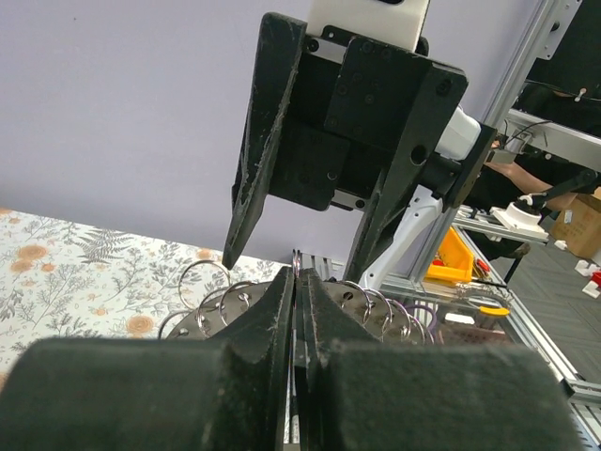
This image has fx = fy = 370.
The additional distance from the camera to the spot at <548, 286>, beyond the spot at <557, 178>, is 177.1 cm.
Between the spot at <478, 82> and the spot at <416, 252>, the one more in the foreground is the spot at <478, 82>.
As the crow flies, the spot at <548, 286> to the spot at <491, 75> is 304.3 cm.
